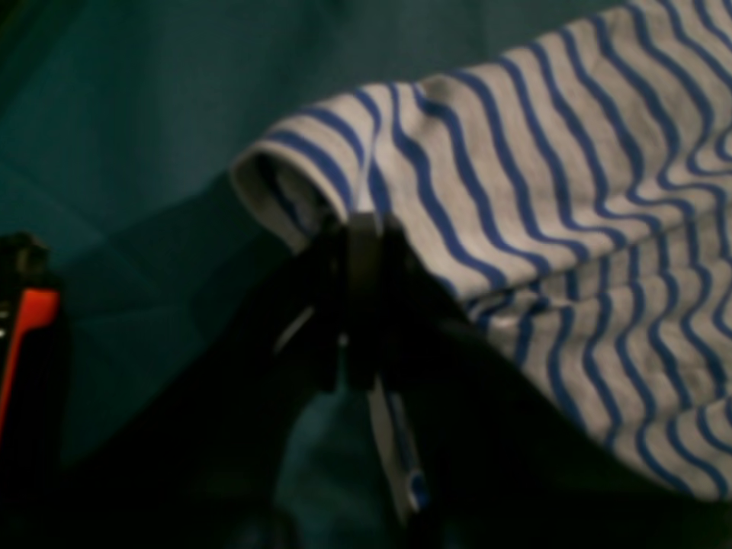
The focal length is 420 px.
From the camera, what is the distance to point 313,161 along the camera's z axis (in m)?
0.12

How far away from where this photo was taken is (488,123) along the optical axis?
0.17 metres

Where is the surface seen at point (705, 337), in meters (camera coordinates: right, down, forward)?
(0.161, 0.030, 0.196)

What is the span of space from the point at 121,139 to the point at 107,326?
0.07 meters

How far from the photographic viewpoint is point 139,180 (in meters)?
0.15

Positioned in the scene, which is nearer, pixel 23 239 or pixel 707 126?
pixel 23 239

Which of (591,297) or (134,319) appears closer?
(134,319)

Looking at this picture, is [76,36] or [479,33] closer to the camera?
[76,36]

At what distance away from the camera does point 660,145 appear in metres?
0.17

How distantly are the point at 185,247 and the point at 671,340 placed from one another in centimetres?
21.8

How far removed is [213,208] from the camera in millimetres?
158

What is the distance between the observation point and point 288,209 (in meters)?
0.14

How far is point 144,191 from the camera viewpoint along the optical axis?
0.15m

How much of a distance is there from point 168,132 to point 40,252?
2.42 inches

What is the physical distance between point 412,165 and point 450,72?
45mm

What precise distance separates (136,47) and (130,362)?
11.6 cm

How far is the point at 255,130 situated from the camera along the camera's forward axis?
15.8cm

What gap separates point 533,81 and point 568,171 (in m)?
0.04

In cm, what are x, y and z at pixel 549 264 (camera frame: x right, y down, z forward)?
(7.3, -0.4, 16.7)

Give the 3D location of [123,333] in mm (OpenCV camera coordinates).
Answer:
(-91, 22, 155)

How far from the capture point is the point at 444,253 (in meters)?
0.16
